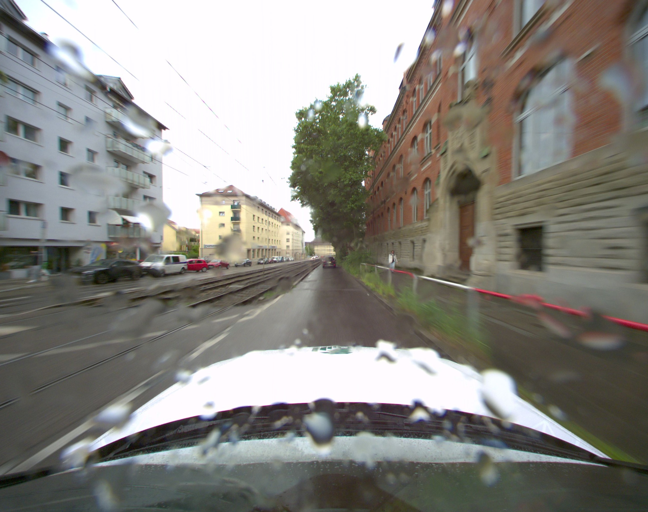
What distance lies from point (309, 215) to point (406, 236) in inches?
1289

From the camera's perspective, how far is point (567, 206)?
5699mm

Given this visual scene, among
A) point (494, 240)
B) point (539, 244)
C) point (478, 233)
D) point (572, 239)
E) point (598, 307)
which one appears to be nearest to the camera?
point (598, 307)

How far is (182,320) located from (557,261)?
366 inches

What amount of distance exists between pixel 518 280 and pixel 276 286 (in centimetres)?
1056

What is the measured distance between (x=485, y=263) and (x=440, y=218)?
14.5 feet

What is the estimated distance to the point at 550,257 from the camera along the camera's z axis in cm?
614

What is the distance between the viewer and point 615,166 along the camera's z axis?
4728mm

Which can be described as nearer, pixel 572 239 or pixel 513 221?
pixel 572 239

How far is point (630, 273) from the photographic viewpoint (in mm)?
4563

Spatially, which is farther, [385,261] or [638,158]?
[385,261]

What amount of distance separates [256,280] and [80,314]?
9.96m

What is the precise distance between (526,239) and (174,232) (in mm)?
75531

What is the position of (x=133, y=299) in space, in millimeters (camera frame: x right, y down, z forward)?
(-7722, 1750, 9601)

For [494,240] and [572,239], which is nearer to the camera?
[572,239]

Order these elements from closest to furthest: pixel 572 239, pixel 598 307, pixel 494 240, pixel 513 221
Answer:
pixel 598 307, pixel 572 239, pixel 513 221, pixel 494 240

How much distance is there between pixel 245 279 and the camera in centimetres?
1754

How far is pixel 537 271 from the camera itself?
22.5ft

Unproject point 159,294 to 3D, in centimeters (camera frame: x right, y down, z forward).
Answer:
(-767, 178, 1099)

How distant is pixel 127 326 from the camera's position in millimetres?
5597

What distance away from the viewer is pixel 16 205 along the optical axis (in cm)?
1684

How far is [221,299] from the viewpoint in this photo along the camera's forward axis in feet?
32.3

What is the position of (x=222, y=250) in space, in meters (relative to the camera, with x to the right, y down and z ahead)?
(-24.94, -0.89, 56.77)
